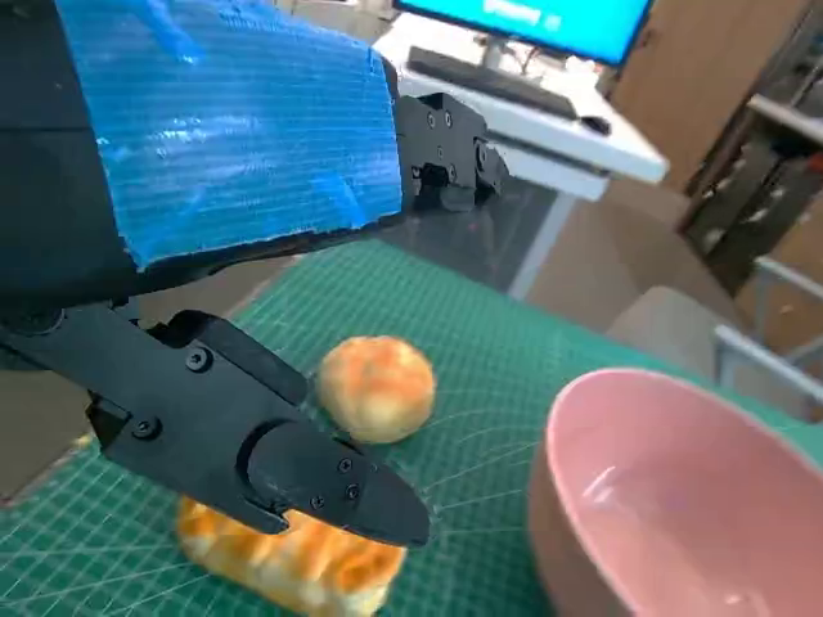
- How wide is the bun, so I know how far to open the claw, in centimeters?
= 7.7
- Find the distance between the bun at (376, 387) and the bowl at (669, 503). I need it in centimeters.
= 21.2
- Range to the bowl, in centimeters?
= 33.4
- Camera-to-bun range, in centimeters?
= 31.2
